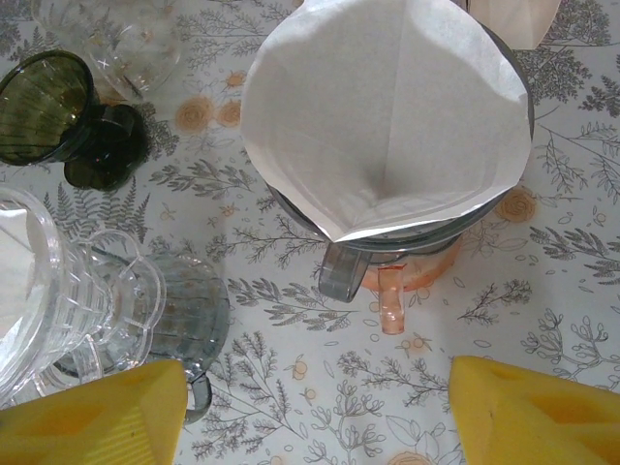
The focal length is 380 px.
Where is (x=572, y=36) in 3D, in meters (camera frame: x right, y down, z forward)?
(0.213, -0.161, 0.307)

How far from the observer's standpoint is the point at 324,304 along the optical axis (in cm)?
29.8

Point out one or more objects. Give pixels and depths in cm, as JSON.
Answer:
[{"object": "greyish dripper", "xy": [341, 273], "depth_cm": 14.9}]

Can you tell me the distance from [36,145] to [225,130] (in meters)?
0.168

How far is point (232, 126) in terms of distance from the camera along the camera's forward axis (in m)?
0.359

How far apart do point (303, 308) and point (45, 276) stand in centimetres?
18.8

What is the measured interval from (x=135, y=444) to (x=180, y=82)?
38.6 cm

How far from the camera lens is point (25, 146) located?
32.9cm

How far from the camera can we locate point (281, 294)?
30.8 cm

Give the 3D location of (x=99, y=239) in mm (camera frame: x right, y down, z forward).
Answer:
(-205, 7, 361)

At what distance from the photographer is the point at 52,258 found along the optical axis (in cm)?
15.1

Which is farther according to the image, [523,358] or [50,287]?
[523,358]

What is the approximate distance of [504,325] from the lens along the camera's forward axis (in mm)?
266

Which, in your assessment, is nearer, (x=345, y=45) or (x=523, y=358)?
(x=345, y=45)

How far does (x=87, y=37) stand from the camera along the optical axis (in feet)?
1.426

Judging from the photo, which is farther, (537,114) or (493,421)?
(537,114)

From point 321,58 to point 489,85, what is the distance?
2.75 inches

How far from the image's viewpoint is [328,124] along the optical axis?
6.96 inches
